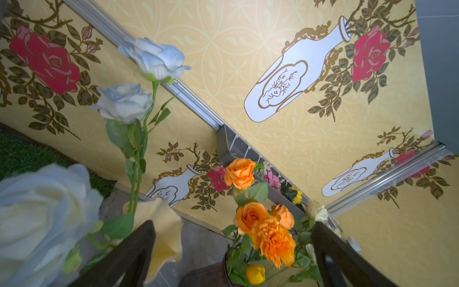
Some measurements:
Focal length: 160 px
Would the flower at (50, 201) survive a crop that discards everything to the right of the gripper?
yes

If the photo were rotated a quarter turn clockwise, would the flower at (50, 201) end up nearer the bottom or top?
top

